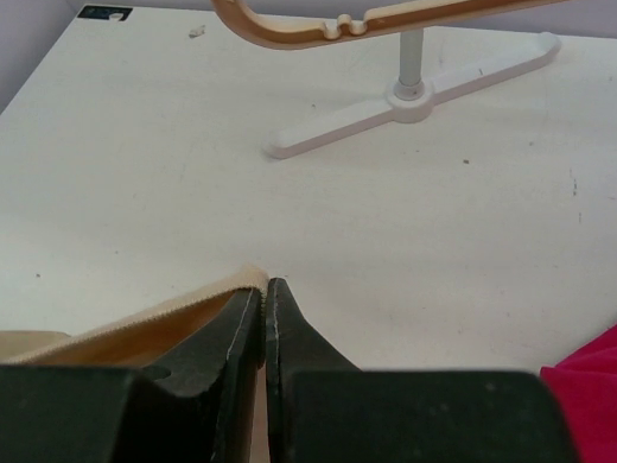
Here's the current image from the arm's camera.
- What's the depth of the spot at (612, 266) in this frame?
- 451 millimeters
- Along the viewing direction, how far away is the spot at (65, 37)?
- 792 millimeters
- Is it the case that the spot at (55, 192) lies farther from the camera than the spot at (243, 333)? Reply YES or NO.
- YES
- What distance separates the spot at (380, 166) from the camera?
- 551 millimeters
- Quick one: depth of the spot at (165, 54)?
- 722 millimeters
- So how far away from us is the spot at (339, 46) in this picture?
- 661 millimeters
